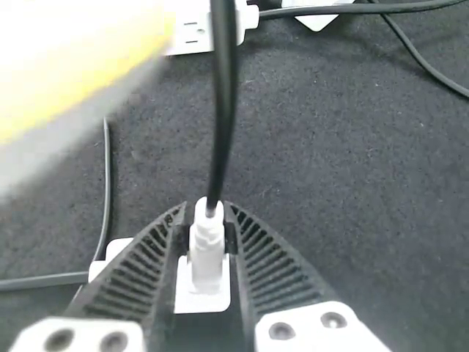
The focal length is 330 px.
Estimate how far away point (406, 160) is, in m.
0.170
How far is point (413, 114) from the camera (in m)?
0.178
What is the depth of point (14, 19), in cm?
7.7
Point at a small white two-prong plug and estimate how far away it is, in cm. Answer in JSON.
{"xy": [205, 257], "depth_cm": 11.6}
